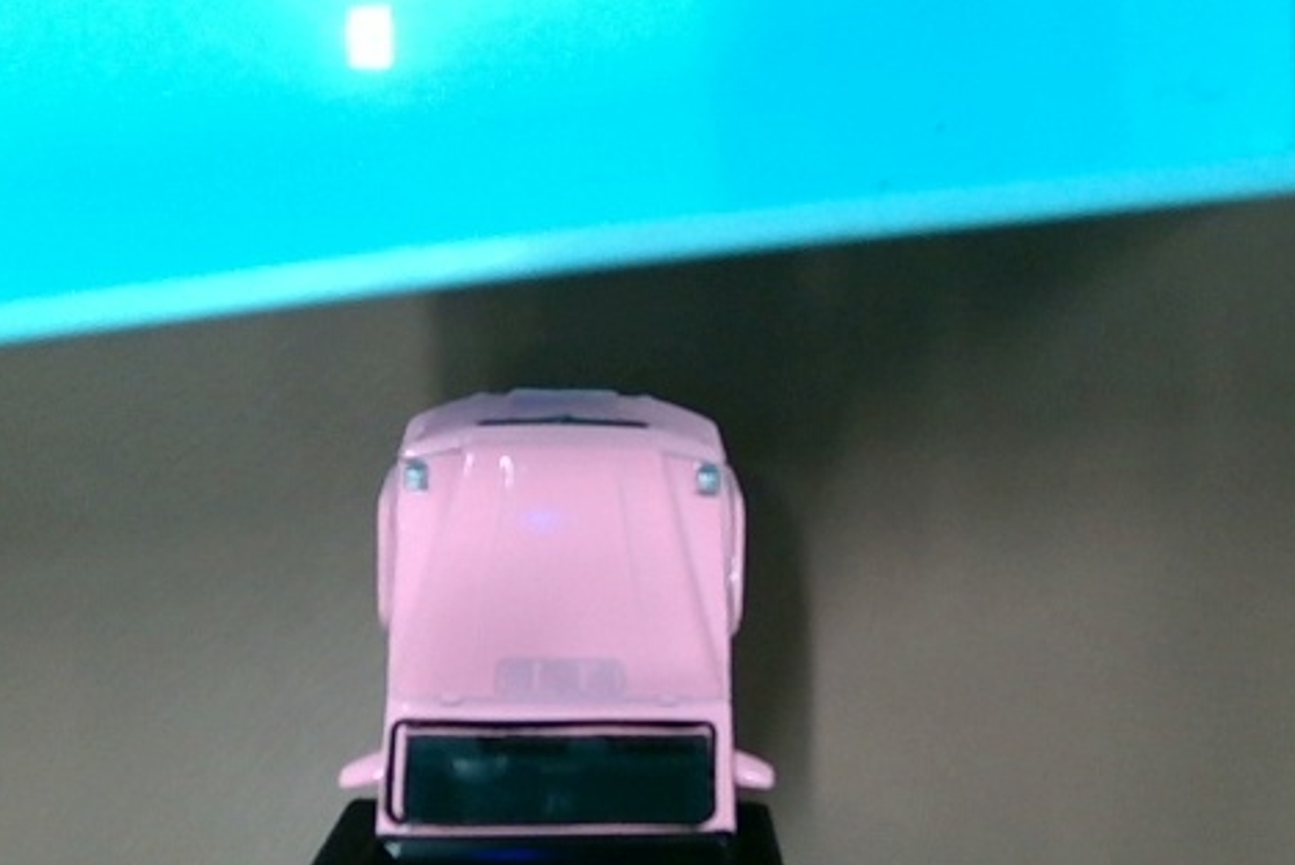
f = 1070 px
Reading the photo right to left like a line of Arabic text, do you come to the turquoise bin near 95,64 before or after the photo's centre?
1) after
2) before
1) after
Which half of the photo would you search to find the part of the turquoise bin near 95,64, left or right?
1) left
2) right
1) left
